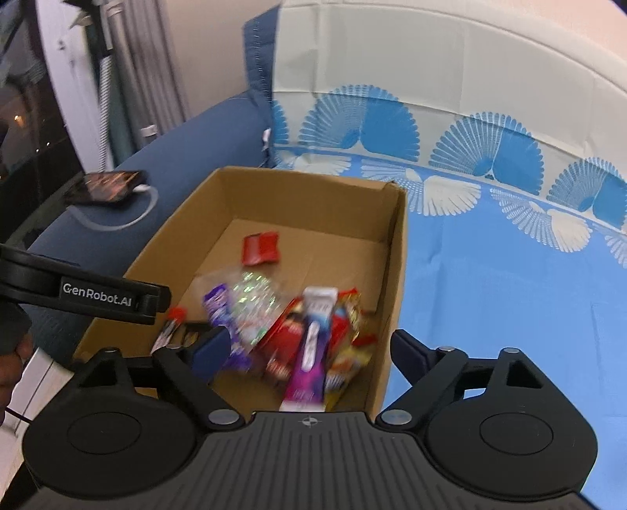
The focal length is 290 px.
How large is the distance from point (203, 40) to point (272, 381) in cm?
97.2

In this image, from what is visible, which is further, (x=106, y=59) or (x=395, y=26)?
(x=106, y=59)

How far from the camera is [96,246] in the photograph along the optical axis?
29.0cm

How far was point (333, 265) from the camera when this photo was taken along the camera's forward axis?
39.5 cm

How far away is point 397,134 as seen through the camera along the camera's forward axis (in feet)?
1.791

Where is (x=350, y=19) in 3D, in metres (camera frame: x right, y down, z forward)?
(0.075, -0.481, 0.432)

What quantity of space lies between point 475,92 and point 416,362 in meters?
0.563

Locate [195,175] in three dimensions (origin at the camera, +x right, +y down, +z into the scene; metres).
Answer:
(-0.183, -0.137, 0.422)

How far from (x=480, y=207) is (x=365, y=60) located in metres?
0.365

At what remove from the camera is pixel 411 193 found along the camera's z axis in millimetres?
537

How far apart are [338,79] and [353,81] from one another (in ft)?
0.099

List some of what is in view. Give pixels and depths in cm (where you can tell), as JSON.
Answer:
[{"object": "box", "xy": [396, 251]}, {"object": "white-and-purple sachet", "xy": [311, 345], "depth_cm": 28.1}, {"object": "blue cloth", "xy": [509, 283], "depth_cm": 37.4}]

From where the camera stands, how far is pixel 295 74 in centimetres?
52.6

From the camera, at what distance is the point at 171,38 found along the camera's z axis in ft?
2.248

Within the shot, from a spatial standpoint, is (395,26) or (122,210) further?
(395,26)

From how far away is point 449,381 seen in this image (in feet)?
0.231

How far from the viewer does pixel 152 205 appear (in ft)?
1.034
